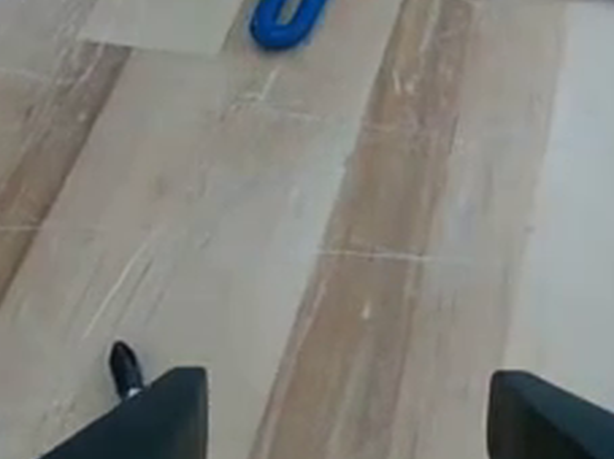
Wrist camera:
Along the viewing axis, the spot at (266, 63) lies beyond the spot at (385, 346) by 5.1 cm.
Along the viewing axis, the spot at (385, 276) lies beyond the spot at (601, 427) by 10.8 cm.
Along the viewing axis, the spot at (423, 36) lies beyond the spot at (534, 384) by 13.5 cm.
